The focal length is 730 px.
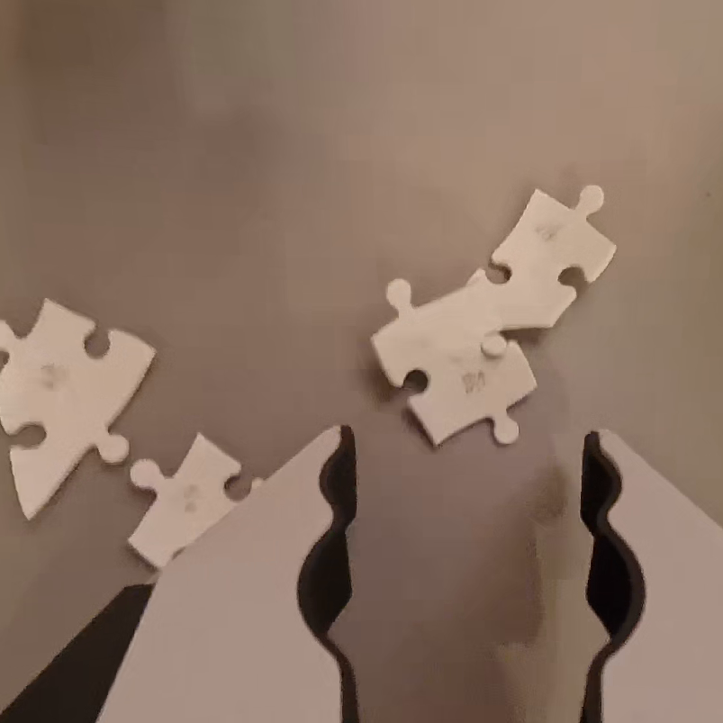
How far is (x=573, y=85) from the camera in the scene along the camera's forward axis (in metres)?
0.183

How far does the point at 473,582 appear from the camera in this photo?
0.490 ft

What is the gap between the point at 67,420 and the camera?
0.517 feet

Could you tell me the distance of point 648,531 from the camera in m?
0.095

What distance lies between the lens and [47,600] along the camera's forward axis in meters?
0.149

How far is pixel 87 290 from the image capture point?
6.60 inches

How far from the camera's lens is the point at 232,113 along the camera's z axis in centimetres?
18.0
